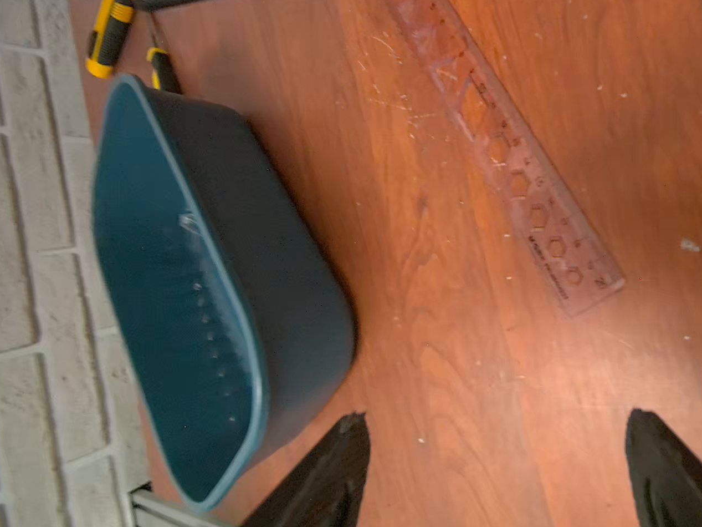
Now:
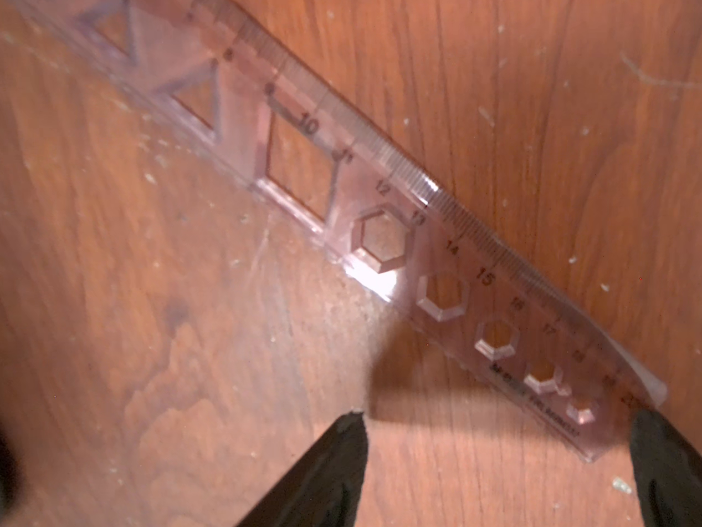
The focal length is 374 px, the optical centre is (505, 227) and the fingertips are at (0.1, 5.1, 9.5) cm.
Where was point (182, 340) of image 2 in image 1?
[424, 219]
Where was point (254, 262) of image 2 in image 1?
[451, 161]
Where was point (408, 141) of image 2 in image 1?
[507, 67]
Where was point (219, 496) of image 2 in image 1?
[443, 324]
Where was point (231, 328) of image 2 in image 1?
[444, 203]
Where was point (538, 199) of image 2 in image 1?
[573, 63]
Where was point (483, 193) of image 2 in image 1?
[545, 73]
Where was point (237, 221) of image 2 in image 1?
[443, 141]
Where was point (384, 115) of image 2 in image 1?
[495, 59]
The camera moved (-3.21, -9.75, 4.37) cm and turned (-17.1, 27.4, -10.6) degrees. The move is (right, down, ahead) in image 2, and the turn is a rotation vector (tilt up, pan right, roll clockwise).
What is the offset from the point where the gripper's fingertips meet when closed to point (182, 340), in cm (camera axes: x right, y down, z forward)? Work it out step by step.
Match in image 1: (424, 219)
Lens distortion: small
With the camera's turn undone = (424, 219) rotated by (17.1, -27.4, 10.6) degrees = (197, 41)
Shift in y = 41 − 340 = -299 px
Pixels from centre = 41 − 227 = -186 px
Depth = (focal length × move down − pixels from centre × move ahead) ÷ shift = (374 × (-9.75) − (-186) × 4.37) ÷ (-299) = (-3646.5 − (-812.82)) ÷ (-299) = -2833.68 ÷ (-299) = 9.5 cm
Right of the camera ≈ -8.2 cm
Down from the camera ≈ 2.7 cm
Offset = (right, down, depth) − fingertips = (-8.2, 2.7, 9.5) − (0.1, 5.1, 9.5) = (-8.3, -2.4, 0.0) cm
Would the fingertips close on that exact spot? no
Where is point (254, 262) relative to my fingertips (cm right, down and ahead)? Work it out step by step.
Match in image 1: (451, 161)
Lens distortion: small
With the camera's turn undone = (451, 161) rotated by (17.1, -27.4, 10.6) degrees = (247, -30)
Shift in y = -30 − 262 = -292 px
Pixels from centre = -30 − 227 = -257 px
Depth = (focal length × move down − pixels from centre × move ahead) ÷ shift = (374 × (-9.75) − (-257) × 4.37) ÷ (-292) = (-3646.5 − (-1123.09)) ÷ (-292) = -2523.41 ÷ (-292) = 8.6 cm
Right of the camera = (x − centre x) × depth ÷ focal length = (254 − 505) × 8.6 ÷ 374 = -5.8 cm
Down from the camera = (y − centre y) × depth ÷ focal length = (262 − 227) × 8.6 ÷ 374 = 0.8 cm
Offset = (right, down, depth) − fingertips = (-5.8, 0.8, 8.6) − (0.1, 5.1, 9.5) = (-5.9, -4.3, -0.9) cm
Would the fingertips close on that exact spot? no
